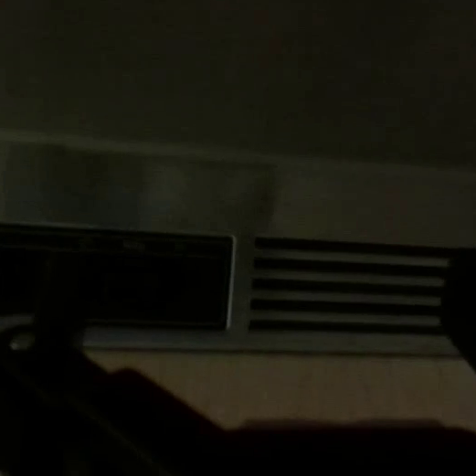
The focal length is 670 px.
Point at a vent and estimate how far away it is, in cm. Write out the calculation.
Pixel: (330, 286)
Endpoints: (348, 333), (354, 243)
Span in the image = √((354 - 348)² + (333 - 243)²) = 90 px
Actual span ≈ 2.9 cm
Depth = focal length × actual span / span in the image = 670 × 2.9 / 90 = 21.6 cm
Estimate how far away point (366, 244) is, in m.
0.218
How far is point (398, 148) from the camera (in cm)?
21.4
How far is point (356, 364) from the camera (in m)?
0.223
